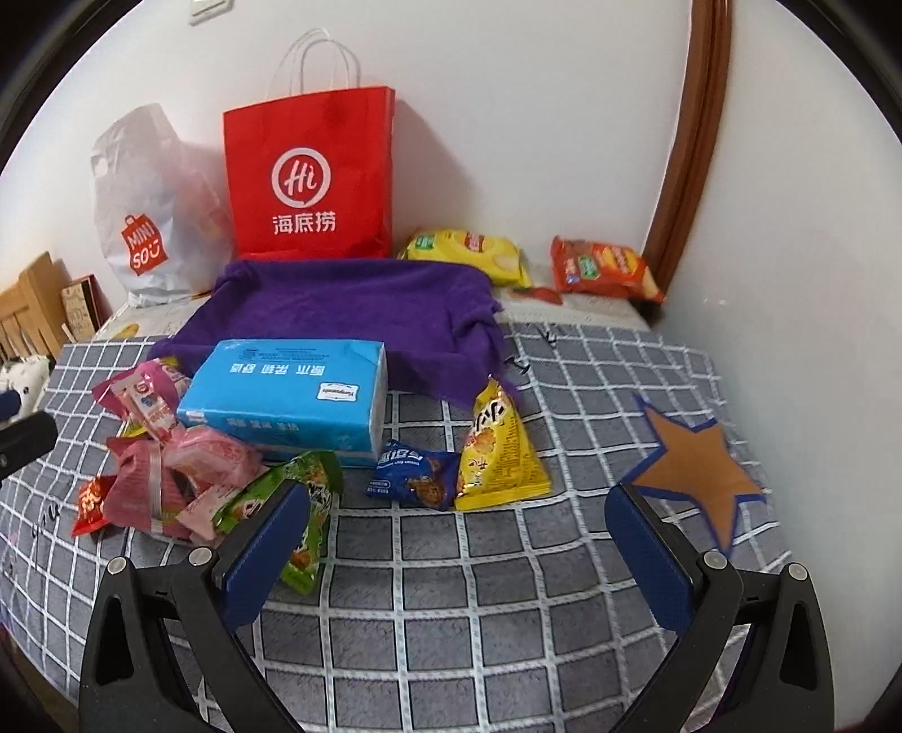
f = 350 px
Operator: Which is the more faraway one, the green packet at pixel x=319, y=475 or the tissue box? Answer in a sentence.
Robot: From the camera's viewpoint, the farther of the green packet at pixel x=319, y=475 and the tissue box is the tissue box.
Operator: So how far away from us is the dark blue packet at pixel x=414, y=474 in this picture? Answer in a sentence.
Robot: The dark blue packet at pixel x=414, y=474 sits 22.9 centimetres from the camera.
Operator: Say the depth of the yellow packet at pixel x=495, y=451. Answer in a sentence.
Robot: In camera coordinates, the yellow packet at pixel x=495, y=451 has a depth of 22.3 centimetres.
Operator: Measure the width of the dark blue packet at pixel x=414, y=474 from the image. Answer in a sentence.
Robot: Edge to edge, the dark blue packet at pixel x=414, y=474 spans 5.7 centimetres.
